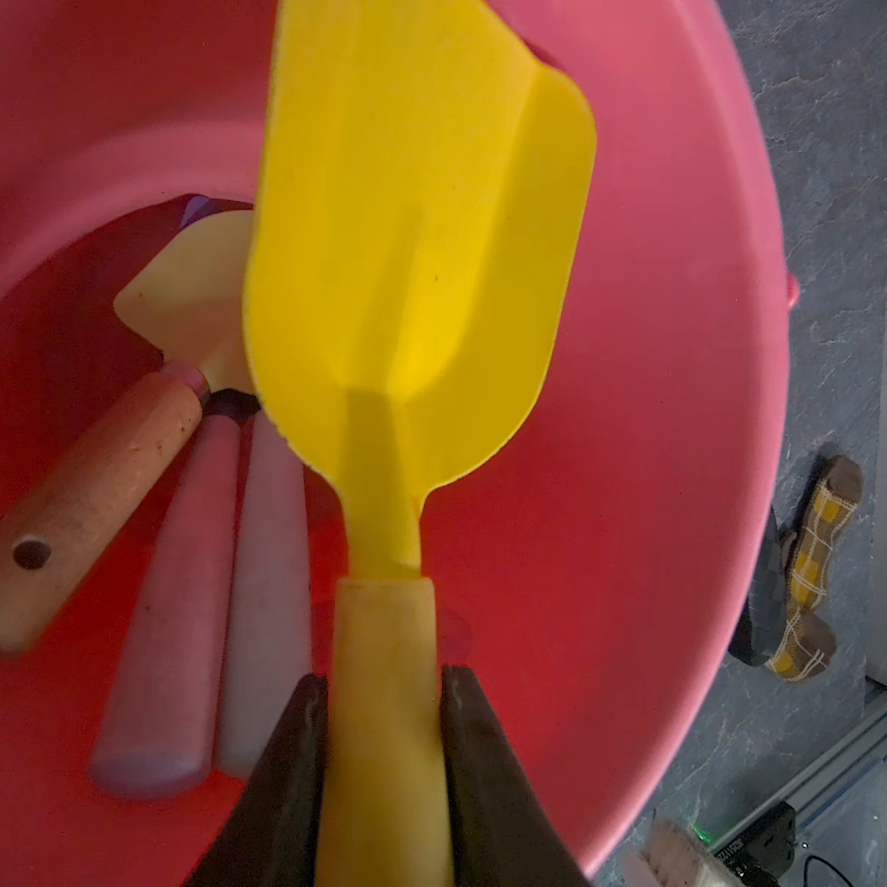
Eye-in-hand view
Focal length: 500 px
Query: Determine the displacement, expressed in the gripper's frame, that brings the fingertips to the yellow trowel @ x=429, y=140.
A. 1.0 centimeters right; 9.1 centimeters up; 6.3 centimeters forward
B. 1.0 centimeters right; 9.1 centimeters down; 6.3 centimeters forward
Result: A. 1.0 centimeters right; 9.1 centimeters up; 6.3 centimeters forward
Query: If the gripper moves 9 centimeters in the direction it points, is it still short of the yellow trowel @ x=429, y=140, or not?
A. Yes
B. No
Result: B. No
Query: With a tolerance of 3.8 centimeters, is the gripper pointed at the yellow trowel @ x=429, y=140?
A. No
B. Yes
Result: A. No
